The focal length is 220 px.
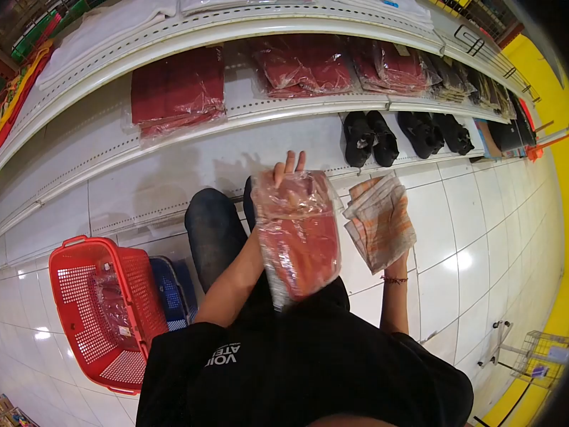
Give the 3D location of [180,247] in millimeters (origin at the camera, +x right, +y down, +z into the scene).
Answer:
(-407, 134, 789)

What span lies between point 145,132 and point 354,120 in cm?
67.4

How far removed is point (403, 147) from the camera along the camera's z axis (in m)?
0.759

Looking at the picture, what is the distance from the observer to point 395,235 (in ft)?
1.333

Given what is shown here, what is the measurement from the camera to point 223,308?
345 millimetres

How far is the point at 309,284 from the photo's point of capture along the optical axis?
36.8 centimetres

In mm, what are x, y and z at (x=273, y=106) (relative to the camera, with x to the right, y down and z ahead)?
(-18, -218, 412)

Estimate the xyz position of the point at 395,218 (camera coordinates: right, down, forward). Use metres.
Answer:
(0.231, 0.009, 0.416)

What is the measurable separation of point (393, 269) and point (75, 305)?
0.827 m

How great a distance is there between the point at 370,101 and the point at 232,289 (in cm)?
51.8

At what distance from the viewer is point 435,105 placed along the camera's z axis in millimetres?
500

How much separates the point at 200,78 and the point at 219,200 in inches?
11.66

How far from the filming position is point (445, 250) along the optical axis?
36.96 inches

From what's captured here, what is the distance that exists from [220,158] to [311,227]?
428 millimetres

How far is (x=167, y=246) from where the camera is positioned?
779mm

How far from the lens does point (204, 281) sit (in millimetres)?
490

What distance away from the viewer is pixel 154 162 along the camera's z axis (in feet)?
2.092

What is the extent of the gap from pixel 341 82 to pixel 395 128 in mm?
499
